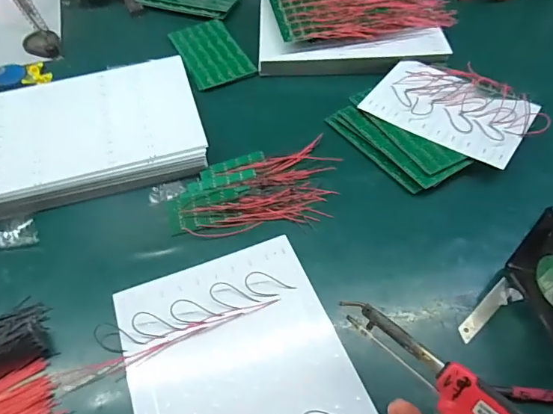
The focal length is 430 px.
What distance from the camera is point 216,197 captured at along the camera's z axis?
0.586 meters

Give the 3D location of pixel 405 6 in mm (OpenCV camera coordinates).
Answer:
(229, -357, 774)

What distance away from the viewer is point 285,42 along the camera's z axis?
0.755m

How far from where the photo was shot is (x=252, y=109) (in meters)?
0.775

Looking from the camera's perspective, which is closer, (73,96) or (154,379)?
(154,379)

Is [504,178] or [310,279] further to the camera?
[504,178]

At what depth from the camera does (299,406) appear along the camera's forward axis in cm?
43.0

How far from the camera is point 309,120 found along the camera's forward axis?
2.565 ft

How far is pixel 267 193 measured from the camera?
0.593 m

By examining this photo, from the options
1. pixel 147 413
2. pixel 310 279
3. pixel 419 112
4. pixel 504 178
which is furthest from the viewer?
pixel 419 112

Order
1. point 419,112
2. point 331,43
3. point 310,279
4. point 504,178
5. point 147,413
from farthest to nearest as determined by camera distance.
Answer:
1. point 331,43
2. point 419,112
3. point 504,178
4. point 310,279
5. point 147,413

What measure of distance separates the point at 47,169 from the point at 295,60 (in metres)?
0.440

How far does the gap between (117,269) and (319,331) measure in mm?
267

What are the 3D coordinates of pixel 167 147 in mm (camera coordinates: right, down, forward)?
(-160, -87, 625)

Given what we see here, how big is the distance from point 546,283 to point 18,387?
582 millimetres

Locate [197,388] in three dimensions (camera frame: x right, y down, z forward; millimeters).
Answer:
(-85, 193, 445)

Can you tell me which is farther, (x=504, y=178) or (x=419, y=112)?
(x=419, y=112)

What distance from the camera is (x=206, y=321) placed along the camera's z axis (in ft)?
1.596

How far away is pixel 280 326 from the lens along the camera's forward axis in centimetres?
48.6

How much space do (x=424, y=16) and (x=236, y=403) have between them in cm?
73.6

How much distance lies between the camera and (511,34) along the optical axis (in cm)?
93.7

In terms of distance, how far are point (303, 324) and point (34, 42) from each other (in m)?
0.748

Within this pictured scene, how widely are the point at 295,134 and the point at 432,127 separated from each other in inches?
9.49
